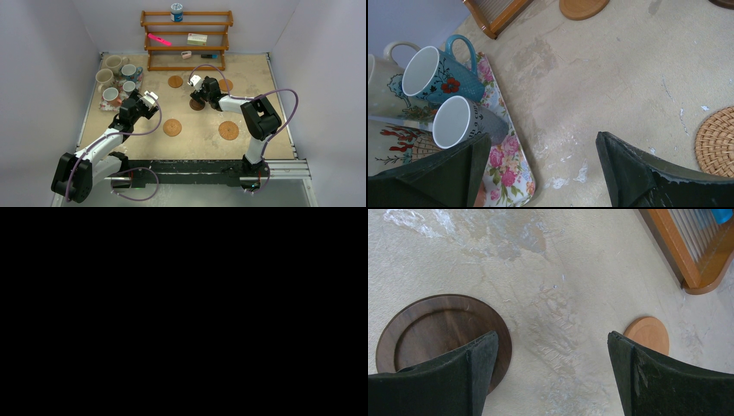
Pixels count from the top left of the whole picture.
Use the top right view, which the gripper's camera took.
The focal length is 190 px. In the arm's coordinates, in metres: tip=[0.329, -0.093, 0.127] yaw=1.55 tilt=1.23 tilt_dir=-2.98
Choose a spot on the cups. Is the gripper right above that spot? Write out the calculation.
Cups: at (461, 123)
Spot straight below the gripper: (586, 150)
Offset right in the image ≈ -0.167 m
Offset up in the image ≈ 0.042 m
Image right, in the arm's axes = (cos(yaw), sin(yaw)) = (cos(1.55), sin(1.55)) = (0.021, 1.000)
Image up, in the arm's axes = (-sin(yaw), cos(yaw)) = (-1.000, 0.021)
Move = offset right × image right + offset up × image up = -0.167 × (0.021, 1.000) + 0.042 × (-1.000, 0.021) = (-0.046, -0.166) m
New position = tip + move = (0.329, -0.093) + (-0.046, -0.166) = (0.283, -0.259) m
Distance to move = √((-0.046)² + (-0.166)²) = 0.172 m
Lined up (within 0.02 m)? 0.172 ≥ 0.02, so no
